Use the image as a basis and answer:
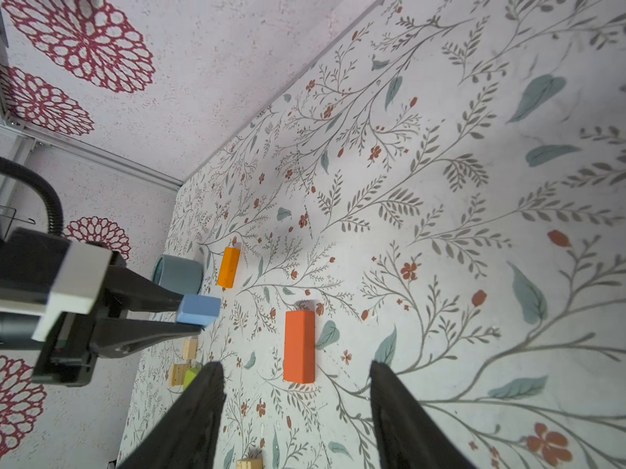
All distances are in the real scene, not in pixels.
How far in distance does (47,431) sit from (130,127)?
2.307ft

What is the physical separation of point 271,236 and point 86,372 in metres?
0.222

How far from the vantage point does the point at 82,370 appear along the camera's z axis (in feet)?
0.618

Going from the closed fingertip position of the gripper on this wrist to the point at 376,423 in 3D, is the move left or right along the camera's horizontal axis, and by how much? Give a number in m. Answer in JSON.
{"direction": "right", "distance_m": 0.028}

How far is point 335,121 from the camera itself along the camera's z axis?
1.031 ft

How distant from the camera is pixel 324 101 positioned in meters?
0.338

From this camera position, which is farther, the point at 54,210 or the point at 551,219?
the point at 54,210

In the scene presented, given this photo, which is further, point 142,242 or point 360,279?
point 142,242

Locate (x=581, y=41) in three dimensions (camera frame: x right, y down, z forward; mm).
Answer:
(160, -108, 164)

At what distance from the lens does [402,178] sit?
230 mm

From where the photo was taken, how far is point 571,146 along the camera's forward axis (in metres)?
0.157

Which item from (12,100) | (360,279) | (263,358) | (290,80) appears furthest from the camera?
(12,100)

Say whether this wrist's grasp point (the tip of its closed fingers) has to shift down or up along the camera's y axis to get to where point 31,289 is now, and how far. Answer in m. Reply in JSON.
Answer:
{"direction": "up", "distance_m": 0.023}

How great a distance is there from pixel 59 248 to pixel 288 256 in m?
0.213

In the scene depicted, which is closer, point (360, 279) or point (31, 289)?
point (31, 289)

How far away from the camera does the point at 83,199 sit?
686mm

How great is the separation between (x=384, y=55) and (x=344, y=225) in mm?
177

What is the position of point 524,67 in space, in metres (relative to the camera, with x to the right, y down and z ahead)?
(0.141, -0.105, 0.182)

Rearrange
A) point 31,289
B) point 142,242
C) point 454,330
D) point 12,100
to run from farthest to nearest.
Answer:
point 142,242 > point 12,100 > point 454,330 > point 31,289

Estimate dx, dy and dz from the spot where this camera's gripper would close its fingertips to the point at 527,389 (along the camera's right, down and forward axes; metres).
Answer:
(0.119, 0.028, 0.051)

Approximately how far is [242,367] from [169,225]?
584 millimetres

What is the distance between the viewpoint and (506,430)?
0.488 feet

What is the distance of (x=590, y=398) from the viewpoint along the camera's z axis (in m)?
0.131

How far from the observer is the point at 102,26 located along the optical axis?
0.390 meters

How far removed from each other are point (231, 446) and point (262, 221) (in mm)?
266

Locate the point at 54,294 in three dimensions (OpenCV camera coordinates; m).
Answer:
(-0.134, 0.029, 0.127)

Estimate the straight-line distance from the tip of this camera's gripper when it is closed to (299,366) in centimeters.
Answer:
16.3
